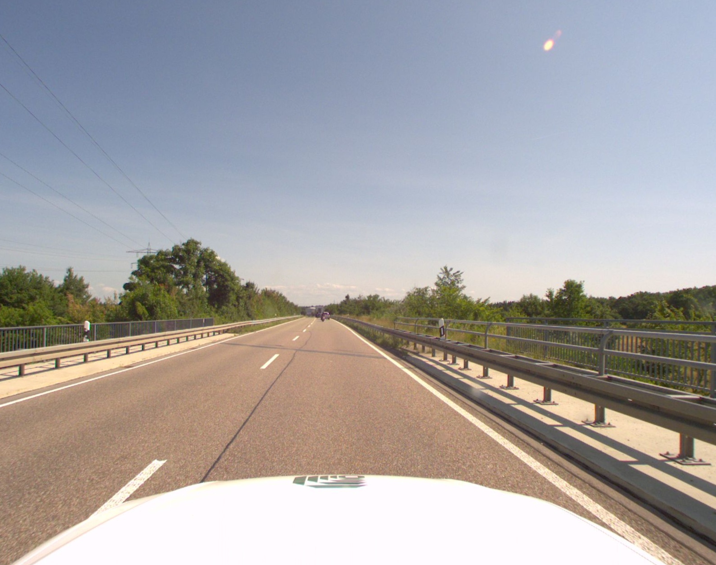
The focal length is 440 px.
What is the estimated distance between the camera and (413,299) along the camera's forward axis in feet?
153

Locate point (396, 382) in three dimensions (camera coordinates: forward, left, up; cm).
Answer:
(936, -79, -212)

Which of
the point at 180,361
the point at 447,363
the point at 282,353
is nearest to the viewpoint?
the point at 447,363

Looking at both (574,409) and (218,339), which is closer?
(574,409)

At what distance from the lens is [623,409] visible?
471cm

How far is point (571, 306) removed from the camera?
51733mm

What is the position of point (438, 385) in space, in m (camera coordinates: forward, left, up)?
(9.02, -1.60, -2.08)

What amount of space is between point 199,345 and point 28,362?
11.1m

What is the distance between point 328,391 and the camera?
829 centimetres

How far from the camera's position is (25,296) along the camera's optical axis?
57.3m

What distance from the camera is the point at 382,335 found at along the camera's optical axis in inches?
908

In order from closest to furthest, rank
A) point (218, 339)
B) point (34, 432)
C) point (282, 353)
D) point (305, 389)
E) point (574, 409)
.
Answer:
1. point (34, 432)
2. point (574, 409)
3. point (305, 389)
4. point (282, 353)
5. point (218, 339)

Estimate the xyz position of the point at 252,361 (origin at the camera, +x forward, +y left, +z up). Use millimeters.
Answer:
(13689, 3406, -2488)

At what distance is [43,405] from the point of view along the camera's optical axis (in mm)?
6883

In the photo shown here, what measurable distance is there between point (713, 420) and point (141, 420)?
250 inches

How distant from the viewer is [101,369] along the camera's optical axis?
36.4ft

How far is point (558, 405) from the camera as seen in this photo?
6.83 metres

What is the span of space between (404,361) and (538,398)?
6242mm

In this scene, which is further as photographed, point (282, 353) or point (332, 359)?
point (282, 353)

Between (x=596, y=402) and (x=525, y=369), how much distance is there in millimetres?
1835

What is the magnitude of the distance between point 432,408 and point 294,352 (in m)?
10.6

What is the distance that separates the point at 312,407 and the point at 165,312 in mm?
24297

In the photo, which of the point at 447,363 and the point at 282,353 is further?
the point at 282,353
